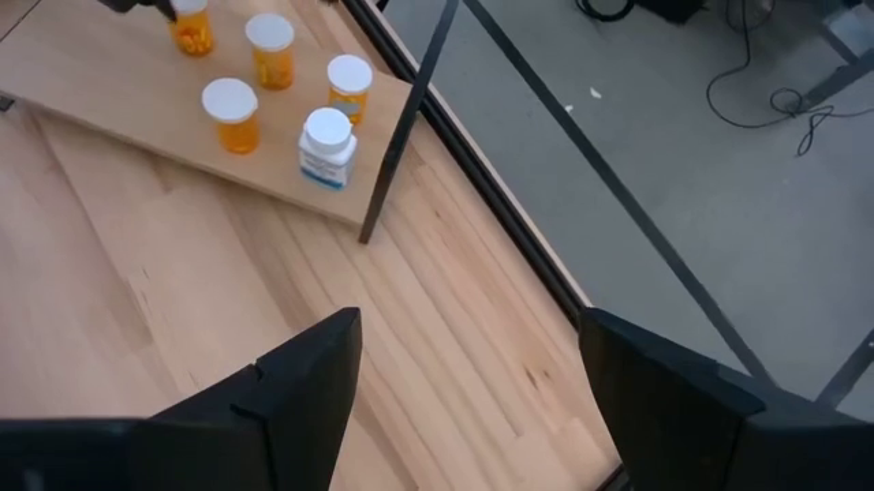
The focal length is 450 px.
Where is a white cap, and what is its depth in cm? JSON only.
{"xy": [228, 97], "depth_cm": 40.1}
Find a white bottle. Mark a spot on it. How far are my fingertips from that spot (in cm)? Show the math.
Where the fingertips would meet: pixel (475, 322), depth ≈ 10.9 cm
White bottle: pixel (329, 142), depth ≈ 39.2 cm
Forward = object depth − fingertip depth = 39.2 − 10.9 = 28.3 cm
Right of the fingertips ≈ -10.1 cm
Down from the fingertips ≈ -11.1 cm
Total distance = √(forward² + right² + down²) = √(28.3² + (-10.1)² + (-11.1)²) = 32.0 cm
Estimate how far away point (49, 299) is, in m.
0.408
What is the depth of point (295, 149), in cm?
47.3
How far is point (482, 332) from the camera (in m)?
0.502
